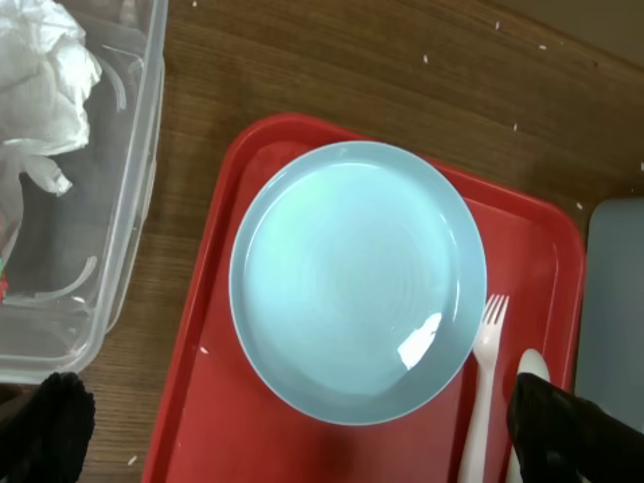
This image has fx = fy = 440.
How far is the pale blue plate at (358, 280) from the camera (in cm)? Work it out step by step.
True size ≈ 18.6 cm
Edge pixels: (358, 141), (358, 424)
Size in the image = 424 - 141 = 283 px
Distance from the camera = focal length × true size / size in the image = 440 × 18.6 / 283 = 28.9 cm
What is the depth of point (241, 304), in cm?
27.2
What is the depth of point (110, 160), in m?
0.262
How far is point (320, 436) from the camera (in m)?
0.293
